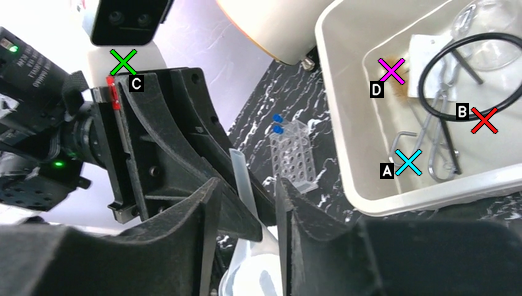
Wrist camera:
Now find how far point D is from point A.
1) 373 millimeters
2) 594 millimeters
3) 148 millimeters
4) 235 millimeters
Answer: 3
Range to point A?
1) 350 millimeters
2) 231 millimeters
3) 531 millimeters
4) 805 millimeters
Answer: 1
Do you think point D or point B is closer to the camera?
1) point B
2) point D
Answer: 1
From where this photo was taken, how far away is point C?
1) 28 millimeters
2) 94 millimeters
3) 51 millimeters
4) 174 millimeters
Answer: 4
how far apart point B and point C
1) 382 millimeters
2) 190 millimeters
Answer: 1
